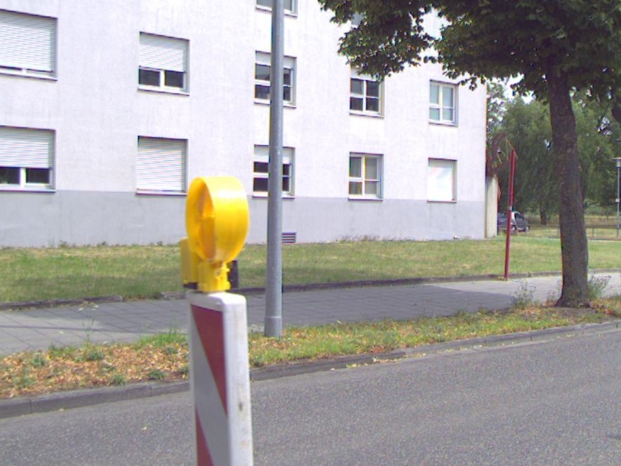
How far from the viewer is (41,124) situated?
62.9ft

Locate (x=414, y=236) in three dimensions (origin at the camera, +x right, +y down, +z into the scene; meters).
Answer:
(3.27, 0.10, 24.35)

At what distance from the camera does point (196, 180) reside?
2184 centimetres

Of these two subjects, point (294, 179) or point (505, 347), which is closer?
point (505, 347)

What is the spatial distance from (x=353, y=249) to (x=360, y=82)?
8.44 meters

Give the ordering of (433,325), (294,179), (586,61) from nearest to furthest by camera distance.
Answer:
1. (433,325)
2. (586,61)
3. (294,179)

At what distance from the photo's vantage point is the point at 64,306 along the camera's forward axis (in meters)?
9.88

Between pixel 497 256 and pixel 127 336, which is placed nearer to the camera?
pixel 127 336

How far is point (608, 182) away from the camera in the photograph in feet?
196

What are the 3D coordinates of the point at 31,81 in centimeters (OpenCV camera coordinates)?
(-685, -359, 1885)

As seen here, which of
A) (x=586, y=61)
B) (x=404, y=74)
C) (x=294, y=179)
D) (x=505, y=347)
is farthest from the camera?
(x=404, y=74)

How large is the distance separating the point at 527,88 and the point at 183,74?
10.9 m

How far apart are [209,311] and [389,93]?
1767cm

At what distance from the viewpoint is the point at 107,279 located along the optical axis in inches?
473

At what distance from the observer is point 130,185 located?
2061cm

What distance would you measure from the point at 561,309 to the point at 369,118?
1584 centimetres

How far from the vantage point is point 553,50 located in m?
11.2

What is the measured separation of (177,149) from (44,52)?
433 centimetres

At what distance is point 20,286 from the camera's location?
440 inches

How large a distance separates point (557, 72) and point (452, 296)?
3.64 meters

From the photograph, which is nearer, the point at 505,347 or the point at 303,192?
the point at 505,347

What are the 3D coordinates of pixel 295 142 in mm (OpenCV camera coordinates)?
(-464, -2723, 24003)

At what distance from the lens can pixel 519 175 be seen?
62.7 meters
